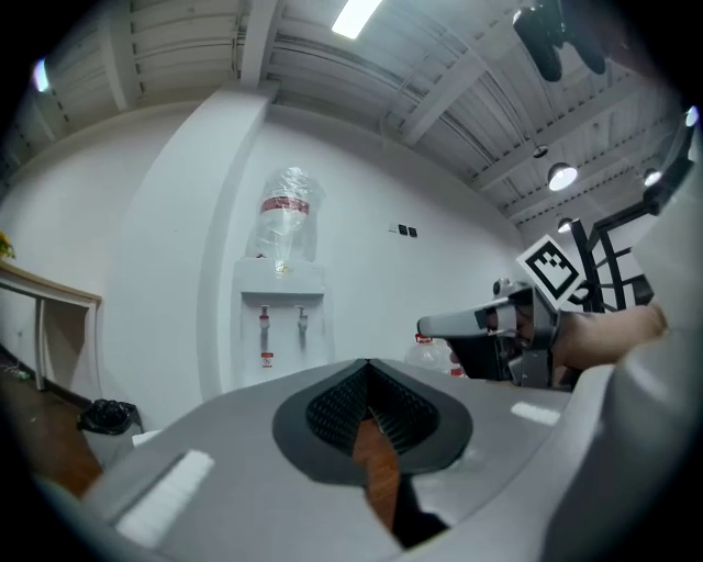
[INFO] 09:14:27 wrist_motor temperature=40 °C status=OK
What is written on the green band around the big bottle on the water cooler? The band around that bottle is red, not green.
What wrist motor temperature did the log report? 40 °C
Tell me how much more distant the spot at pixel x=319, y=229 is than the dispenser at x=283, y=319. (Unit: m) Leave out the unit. 0.608
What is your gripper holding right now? Nothing.
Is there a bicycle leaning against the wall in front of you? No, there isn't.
